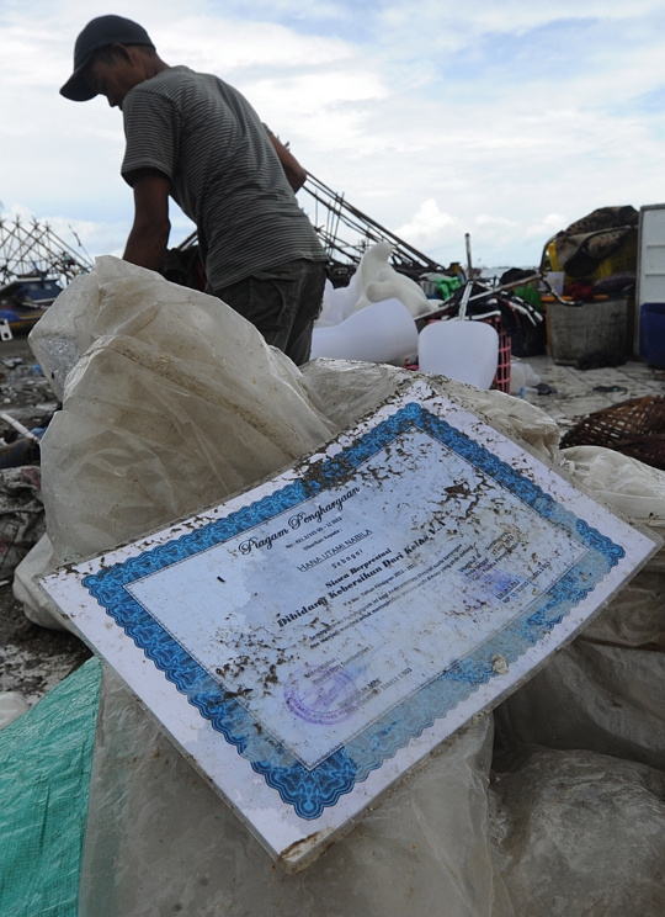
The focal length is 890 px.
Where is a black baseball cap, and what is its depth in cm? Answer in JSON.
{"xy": [94, 43], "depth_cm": 223.5}
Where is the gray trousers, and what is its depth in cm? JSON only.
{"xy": [281, 303], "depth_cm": 236.8}
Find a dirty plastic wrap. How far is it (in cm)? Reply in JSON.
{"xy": [165, 412], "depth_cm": 125.8}
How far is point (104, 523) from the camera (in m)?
1.213
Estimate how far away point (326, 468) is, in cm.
120.8
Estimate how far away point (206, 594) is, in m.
1.070
